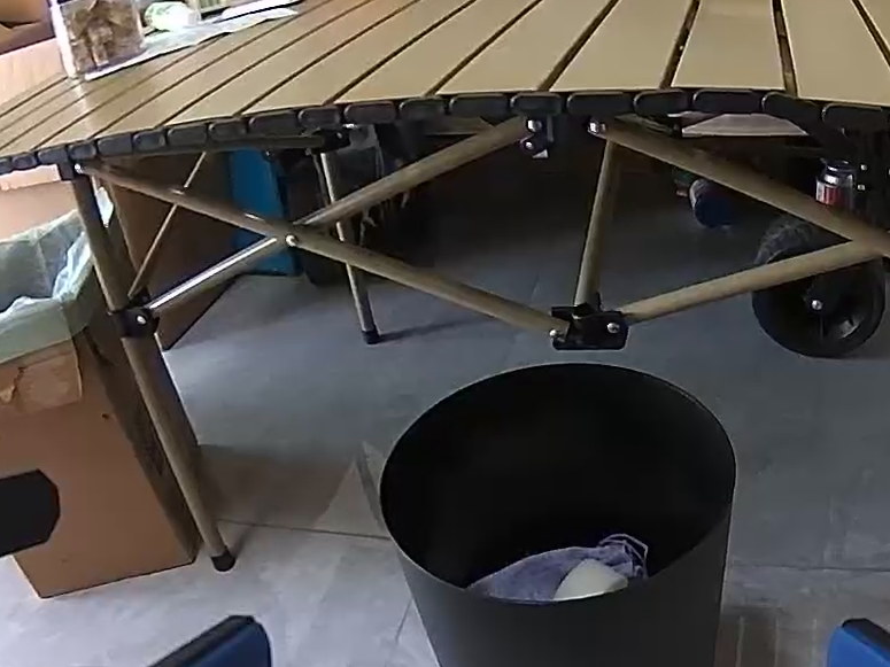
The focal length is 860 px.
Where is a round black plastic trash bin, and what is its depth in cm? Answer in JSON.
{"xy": [569, 629], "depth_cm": 45.6}
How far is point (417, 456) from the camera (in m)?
0.57
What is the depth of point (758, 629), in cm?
73.9
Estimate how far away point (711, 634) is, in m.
0.54
